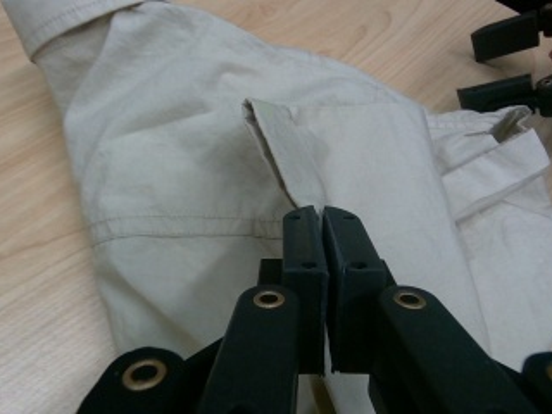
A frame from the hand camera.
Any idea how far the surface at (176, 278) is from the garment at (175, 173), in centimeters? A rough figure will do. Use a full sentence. The vector from the surface at (176, 278) to the garment at (175, 173) has a length of 5 cm.
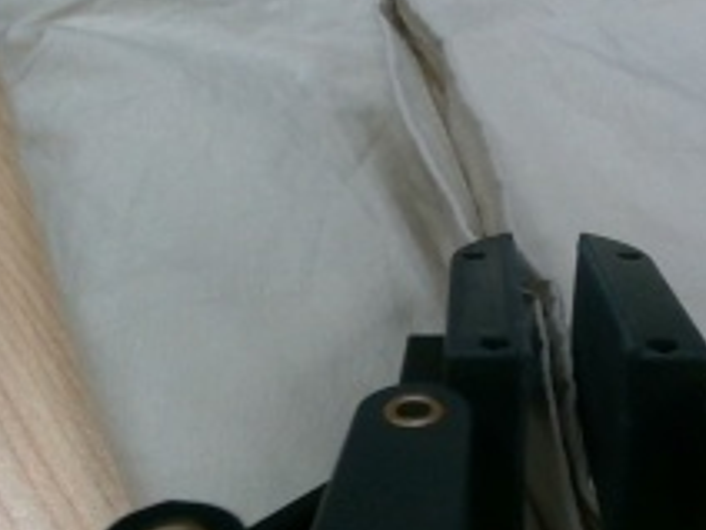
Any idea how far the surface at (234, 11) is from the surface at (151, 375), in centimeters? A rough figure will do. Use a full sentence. The vector from the surface at (234, 11) to the surface at (151, 375) has a length of 9 cm.
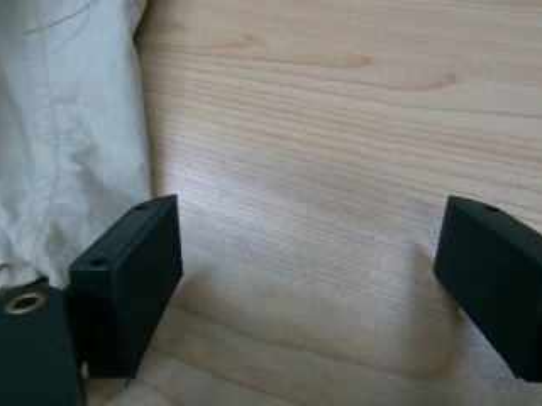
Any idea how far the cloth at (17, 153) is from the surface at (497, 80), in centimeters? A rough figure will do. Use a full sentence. The vector from the cloth at (17, 153) to the surface at (497, 80) has a length of 16 cm.
